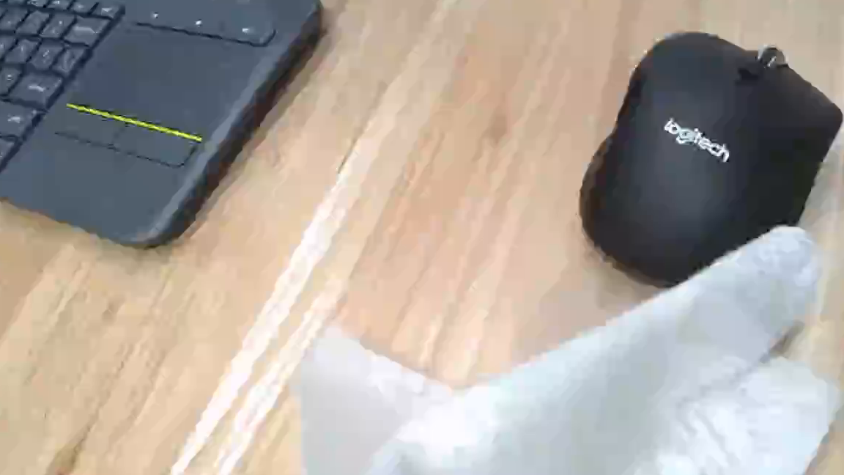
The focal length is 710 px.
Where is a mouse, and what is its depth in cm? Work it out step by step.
Pixel: (711, 157)
Endpoints: (616, 119), (803, 209)
Apparent size = sqrt((803 - 616)^2 + (209 - 119)^2) = 208 px
Actual size: about 6.2 cm
Depth = focal length * actual size / apparent size = 710 * 6.2 / 208 = 21.2 cm
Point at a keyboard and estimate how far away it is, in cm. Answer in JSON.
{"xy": [91, 96], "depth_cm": 29.4}
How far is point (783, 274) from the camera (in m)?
0.19
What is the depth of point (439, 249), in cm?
24.2
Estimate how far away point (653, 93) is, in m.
0.21
